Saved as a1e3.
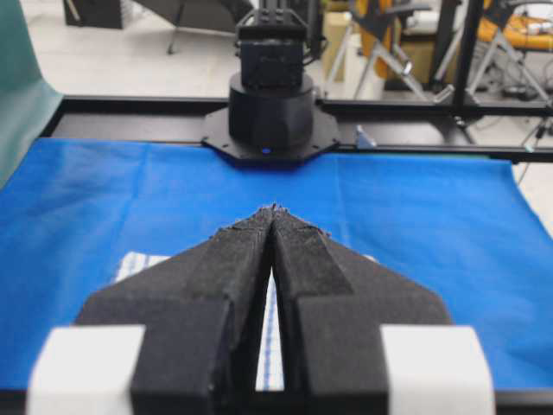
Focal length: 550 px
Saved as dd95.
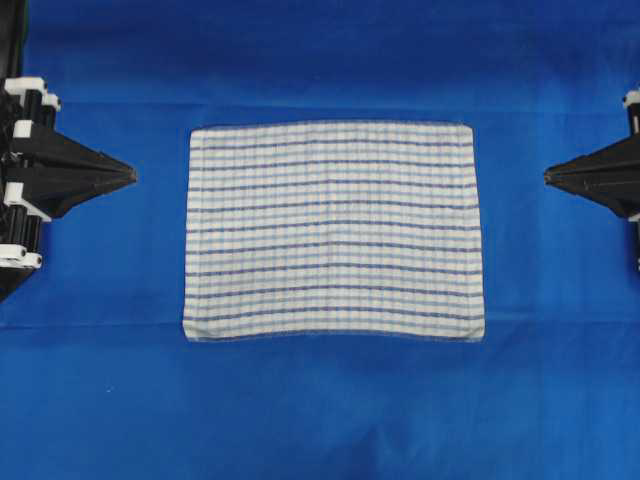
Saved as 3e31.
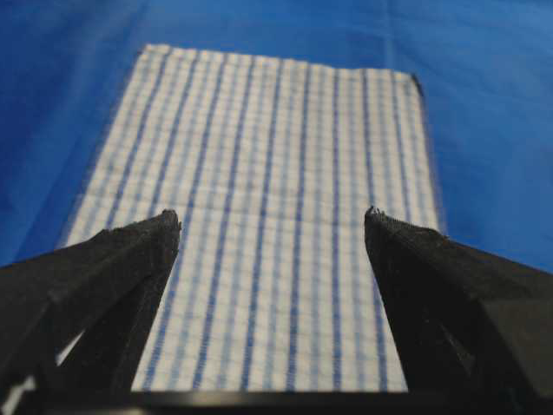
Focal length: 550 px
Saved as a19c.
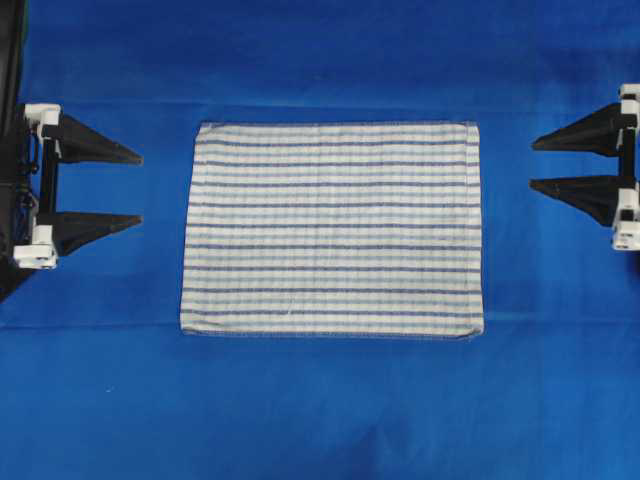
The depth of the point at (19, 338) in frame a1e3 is 8.9 centimeters.
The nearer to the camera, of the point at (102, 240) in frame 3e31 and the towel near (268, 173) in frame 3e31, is the point at (102, 240) in frame 3e31.
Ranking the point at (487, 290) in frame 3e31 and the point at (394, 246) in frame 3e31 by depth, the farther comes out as the point at (394, 246) in frame 3e31.
